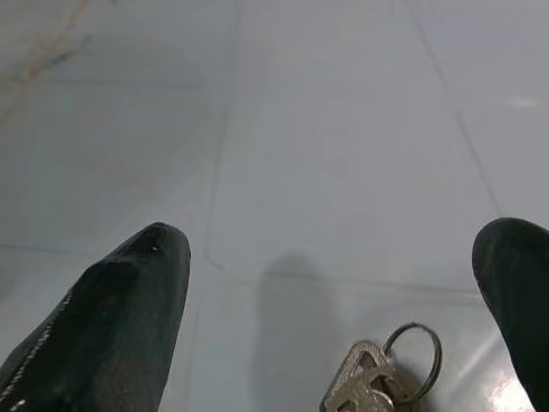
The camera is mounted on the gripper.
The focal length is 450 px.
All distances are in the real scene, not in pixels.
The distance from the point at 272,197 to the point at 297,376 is 0.073 m.
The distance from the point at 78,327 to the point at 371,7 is 0.284 m.
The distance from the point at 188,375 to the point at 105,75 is 0.179 m.
